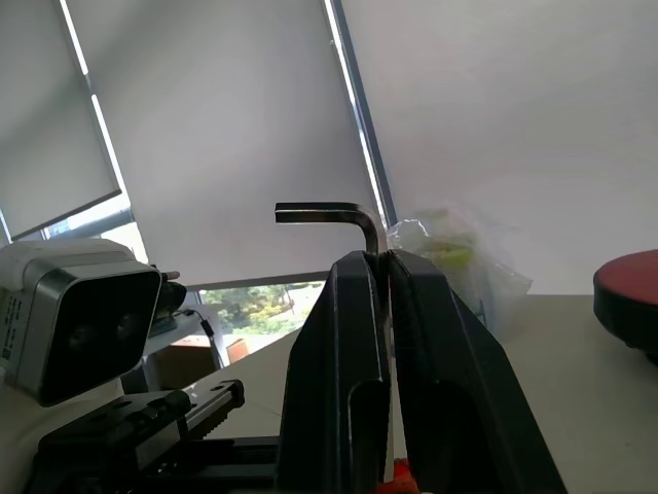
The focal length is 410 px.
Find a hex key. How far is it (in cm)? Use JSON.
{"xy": [320, 214], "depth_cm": 10.8}
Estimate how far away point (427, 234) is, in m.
0.582
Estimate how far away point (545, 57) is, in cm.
61.5
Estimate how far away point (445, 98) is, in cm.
74.4
